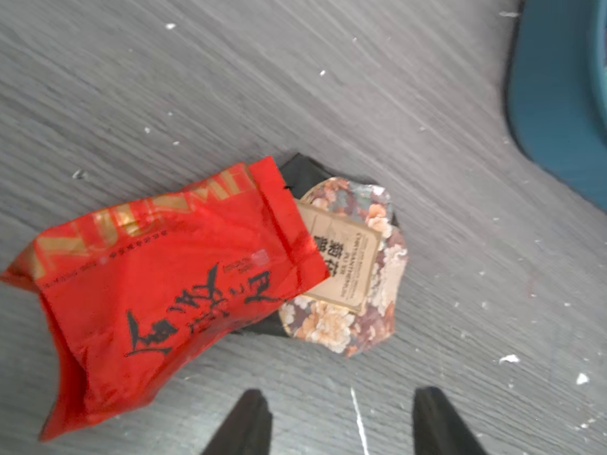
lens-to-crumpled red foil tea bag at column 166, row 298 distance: 0.12 metres
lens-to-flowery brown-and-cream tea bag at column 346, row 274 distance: 0.17 metres
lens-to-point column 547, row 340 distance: 0.23 metres
